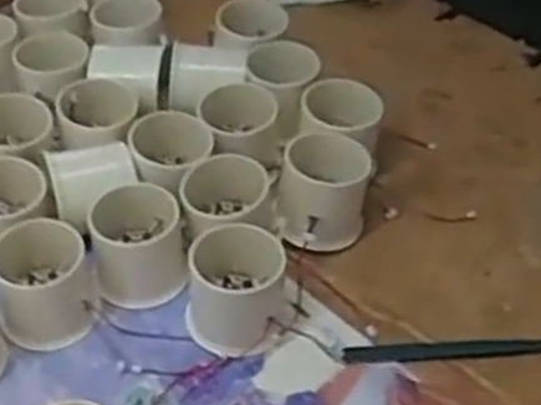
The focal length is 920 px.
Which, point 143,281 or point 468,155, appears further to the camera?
point 468,155

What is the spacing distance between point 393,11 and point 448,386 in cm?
36.5

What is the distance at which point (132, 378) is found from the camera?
1.606 ft

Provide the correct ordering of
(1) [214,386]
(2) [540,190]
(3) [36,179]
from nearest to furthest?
(1) [214,386]
(3) [36,179]
(2) [540,190]

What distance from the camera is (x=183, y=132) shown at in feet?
1.871

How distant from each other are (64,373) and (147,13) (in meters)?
0.282

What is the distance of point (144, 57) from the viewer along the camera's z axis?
24.69 inches

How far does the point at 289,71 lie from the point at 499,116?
15.6 centimetres

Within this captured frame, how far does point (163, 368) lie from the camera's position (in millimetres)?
494

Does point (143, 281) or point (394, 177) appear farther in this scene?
point (394, 177)

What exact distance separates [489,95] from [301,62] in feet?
0.483

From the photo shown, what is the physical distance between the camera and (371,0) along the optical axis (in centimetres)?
76.5

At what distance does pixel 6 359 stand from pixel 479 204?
1.000 feet

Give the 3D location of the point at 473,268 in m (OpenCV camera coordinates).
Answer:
(0.119, 0.039, 0.551)

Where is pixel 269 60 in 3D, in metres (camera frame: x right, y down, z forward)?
(-0.001, -0.096, 0.618)

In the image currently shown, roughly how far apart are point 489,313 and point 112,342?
0.685ft

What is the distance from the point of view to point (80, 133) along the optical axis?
0.569 metres

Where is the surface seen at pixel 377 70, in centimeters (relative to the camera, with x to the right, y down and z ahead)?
(8.0, -10.0, 69.9)

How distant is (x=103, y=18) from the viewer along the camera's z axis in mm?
639

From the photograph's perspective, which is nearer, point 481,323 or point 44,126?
point 481,323

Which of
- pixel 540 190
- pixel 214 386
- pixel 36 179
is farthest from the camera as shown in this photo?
pixel 540 190

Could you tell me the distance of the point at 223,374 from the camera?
491 millimetres

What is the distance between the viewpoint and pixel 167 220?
0.534m
